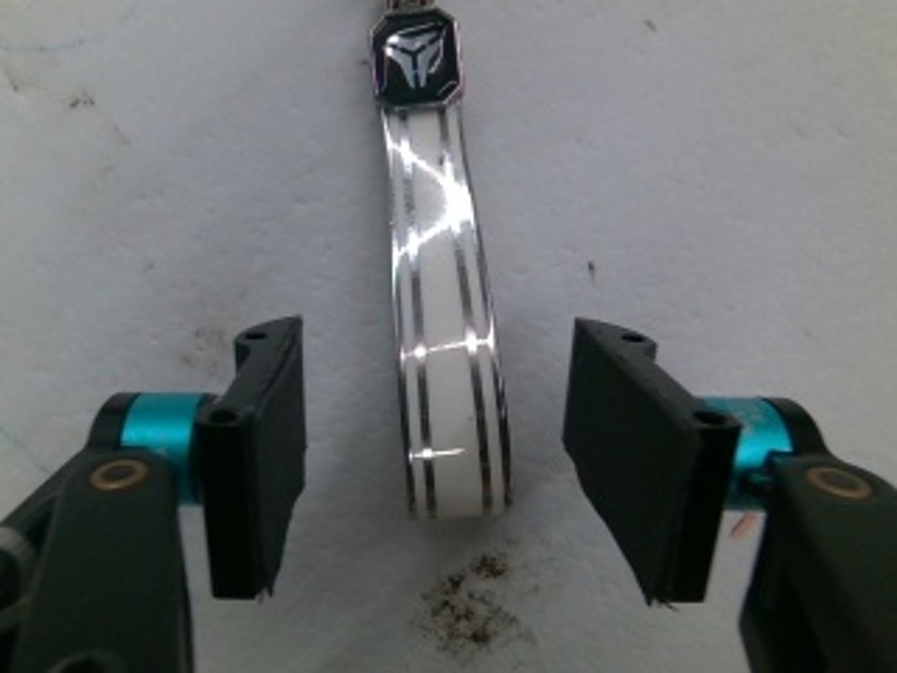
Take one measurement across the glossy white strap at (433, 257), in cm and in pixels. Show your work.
True size ~ 1.5 cm
Edge pixels: (393, 261), (482, 254)
Apparent size = sqrt((482 - 393)**2 + (261 - 254)**2) = 89 px
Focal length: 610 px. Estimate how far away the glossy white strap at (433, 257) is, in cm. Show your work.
Distance from the camera = focal length * true size / apparent size = 610 * 1.5 / 89 = 10.3 cm
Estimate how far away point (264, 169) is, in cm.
11.8
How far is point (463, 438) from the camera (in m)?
0.097
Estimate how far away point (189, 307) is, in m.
0.120
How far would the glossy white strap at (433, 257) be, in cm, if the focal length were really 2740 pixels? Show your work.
Distance from the camera = focal length * true size / apparent size = 2740 * 1.5 / 89 = 46.2 cm
